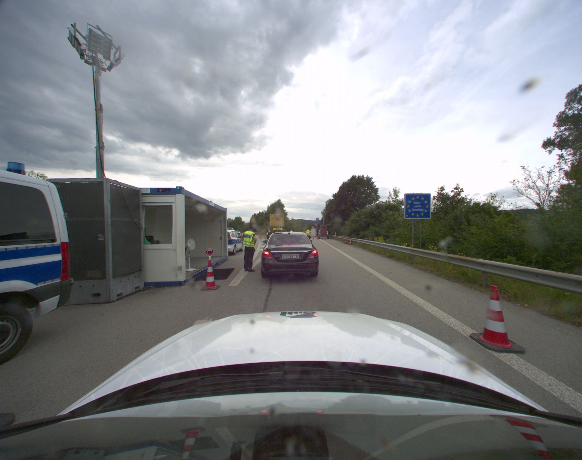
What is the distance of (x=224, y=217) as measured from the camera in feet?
39.8

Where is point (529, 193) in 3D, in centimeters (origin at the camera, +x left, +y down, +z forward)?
(-967, -142, 897)

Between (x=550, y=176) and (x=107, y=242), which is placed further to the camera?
(x=550, y=176)

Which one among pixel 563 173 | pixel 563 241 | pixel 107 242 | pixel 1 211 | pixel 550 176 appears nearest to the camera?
pixel 1 211

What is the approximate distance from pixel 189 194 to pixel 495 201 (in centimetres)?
1587

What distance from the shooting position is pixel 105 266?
478 cm

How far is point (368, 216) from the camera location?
2394 centimetres

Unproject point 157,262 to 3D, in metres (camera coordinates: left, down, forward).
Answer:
(3.92, 0.95, 6.19)

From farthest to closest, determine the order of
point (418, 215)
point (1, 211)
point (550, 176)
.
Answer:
point (418, 215)
point (550, 176)
point (1, 211)

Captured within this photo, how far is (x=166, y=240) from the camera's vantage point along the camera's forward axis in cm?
985

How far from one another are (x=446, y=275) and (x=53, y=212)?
942 cm

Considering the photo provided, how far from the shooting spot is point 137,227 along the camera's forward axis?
19.2 ft

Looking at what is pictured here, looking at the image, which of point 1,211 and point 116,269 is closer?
point 1,211

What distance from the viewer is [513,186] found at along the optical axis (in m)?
9.79

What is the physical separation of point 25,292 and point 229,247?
1063 centimetres

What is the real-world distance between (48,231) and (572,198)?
1378 centimetres

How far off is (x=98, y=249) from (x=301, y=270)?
15.6ft

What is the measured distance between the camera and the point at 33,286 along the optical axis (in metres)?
2.85

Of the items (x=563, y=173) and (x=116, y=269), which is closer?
(x=116, y=269)

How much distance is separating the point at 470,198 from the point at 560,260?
907 centimetres

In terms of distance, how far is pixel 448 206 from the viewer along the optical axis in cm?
1313

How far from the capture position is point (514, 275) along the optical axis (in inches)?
188

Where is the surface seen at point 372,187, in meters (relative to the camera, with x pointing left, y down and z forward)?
(-14.76, -7.78, 41.55)
